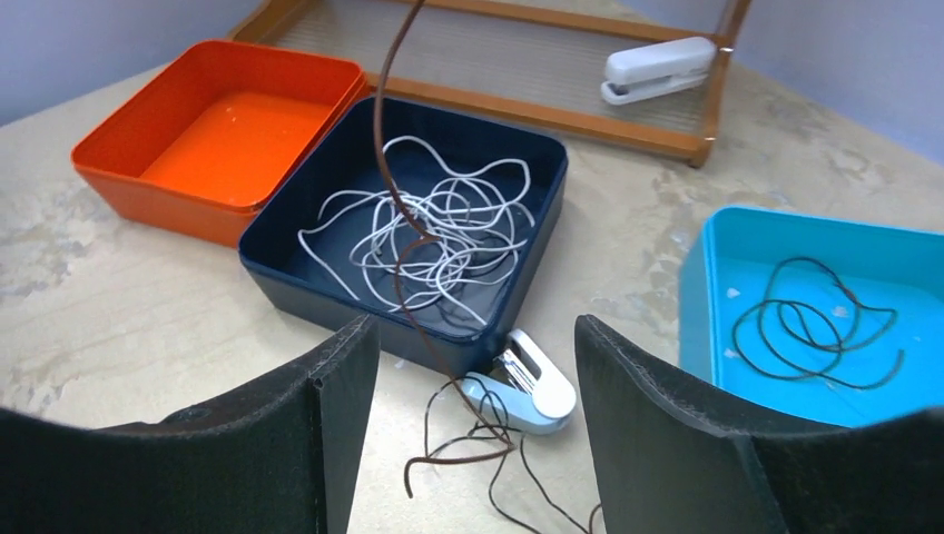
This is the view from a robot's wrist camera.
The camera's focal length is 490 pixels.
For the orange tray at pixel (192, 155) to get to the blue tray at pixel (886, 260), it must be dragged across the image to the right.
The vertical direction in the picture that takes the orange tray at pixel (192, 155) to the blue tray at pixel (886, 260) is down.
